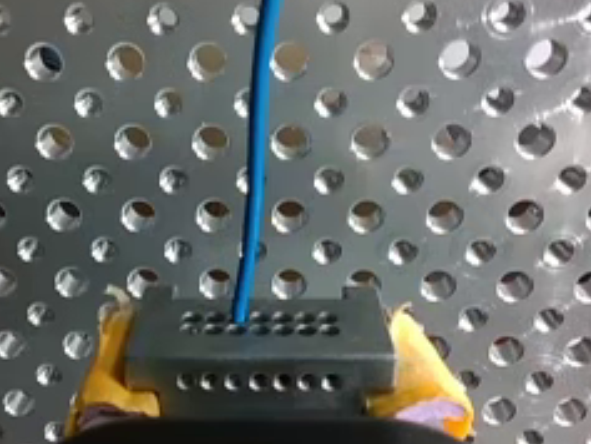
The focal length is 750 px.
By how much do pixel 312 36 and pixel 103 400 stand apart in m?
0.100

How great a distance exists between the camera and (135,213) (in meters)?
0.203

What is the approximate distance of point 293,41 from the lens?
0.181 metres

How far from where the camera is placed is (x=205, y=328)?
13.1 cm

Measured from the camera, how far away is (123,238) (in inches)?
7.84

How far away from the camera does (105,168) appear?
19.2 cm

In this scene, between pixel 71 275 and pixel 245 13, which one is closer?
pixel 245 13

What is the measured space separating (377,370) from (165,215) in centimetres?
9.2

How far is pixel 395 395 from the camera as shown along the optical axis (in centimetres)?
12.4

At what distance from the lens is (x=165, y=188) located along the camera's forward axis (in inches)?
7.66

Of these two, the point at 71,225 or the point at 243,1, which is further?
the point at 71,225

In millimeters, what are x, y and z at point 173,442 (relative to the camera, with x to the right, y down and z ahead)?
(-14, 26, 87)

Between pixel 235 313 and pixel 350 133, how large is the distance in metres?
0.072

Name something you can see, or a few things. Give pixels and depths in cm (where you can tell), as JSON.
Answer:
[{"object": "connector", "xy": [258, 355], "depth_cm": 12.3}, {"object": "blue cable", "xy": [253, 143]}]

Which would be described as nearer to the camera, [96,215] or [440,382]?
[440,382]

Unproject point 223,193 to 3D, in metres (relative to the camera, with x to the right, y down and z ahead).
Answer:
(-0.019, -0.007, 0.195)

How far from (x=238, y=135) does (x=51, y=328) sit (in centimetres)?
7.8

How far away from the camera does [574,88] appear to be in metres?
0.187
